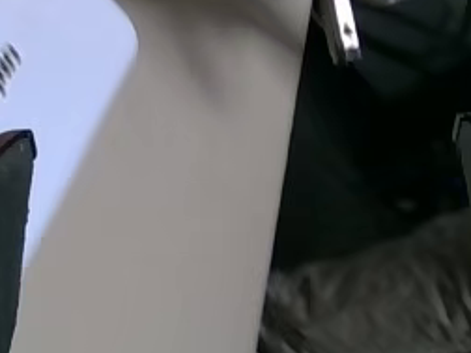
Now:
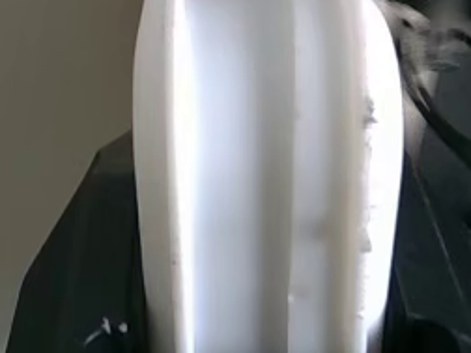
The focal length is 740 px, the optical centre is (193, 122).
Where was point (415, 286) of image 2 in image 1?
on the gripper
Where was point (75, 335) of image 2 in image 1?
on the gripper
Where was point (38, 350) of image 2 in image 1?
on the gripper
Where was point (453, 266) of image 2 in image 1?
on the gripper
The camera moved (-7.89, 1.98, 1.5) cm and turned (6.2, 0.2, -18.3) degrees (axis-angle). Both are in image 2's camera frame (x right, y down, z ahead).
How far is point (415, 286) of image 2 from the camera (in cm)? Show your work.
Match in image 1: it moves with the camera, so can't triangulate
Depth by eye: about 7.7 cm
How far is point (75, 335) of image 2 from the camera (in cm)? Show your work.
Match in image 1: it moves with the camera, so can't triangulate
Depth by eye: about 7.1 cm
